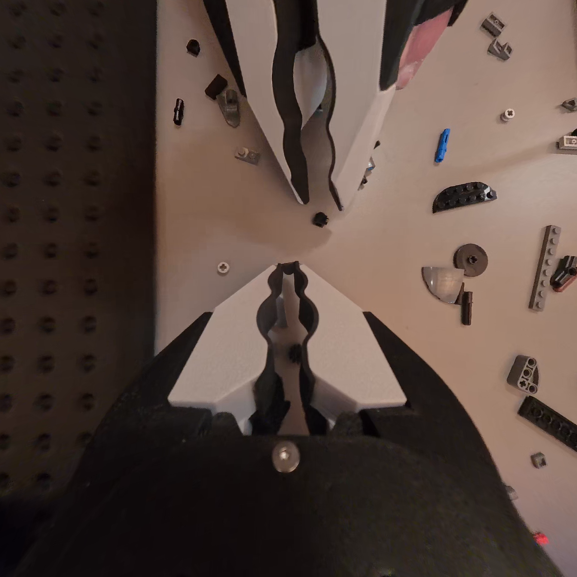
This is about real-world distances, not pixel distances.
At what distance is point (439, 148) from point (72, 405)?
29.0cm

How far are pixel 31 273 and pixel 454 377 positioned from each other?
27.9cm

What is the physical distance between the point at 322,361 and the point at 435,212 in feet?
0.53

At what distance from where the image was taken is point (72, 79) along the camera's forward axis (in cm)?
14.8

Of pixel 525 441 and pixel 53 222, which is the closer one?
pixel 53 222

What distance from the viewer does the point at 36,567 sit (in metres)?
0.04

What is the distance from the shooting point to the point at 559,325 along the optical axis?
0.18 m

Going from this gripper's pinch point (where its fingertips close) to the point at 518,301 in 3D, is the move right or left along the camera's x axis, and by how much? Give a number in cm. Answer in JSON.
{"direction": "right", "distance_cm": 16.8}

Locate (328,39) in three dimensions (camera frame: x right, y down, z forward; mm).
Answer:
(15, -95, 92)

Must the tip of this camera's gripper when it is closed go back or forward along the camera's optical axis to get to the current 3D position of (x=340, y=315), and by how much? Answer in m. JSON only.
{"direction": "back", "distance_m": 0.060}

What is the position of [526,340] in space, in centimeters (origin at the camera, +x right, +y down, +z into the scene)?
(17.2, 3.8, 17.5)

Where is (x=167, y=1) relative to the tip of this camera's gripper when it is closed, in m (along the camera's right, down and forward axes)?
(-0.088, -0.193, 0.023)

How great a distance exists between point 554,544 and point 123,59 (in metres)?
0.43

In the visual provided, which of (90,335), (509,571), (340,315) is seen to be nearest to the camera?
(509,571)

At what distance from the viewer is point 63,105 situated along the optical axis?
0.482 feet

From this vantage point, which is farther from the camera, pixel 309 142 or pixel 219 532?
pixel 309 142

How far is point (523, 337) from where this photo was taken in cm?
17.5

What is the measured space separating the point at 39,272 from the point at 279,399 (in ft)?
0.54

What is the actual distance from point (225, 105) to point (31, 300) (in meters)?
0.17

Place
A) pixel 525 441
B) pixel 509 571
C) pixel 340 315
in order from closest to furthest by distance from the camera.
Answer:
pixel 509 571
pixel 340 315
pixel 525 441

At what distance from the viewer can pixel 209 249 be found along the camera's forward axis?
168 mm

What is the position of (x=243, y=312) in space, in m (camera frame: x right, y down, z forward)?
(-0.017, 0.009, 0.094)

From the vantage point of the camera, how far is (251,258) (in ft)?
0.56

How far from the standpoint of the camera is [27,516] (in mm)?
133

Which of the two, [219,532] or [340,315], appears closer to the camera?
[219,532]

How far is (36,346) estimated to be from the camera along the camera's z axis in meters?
0.14

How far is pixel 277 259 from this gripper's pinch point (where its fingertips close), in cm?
2.0
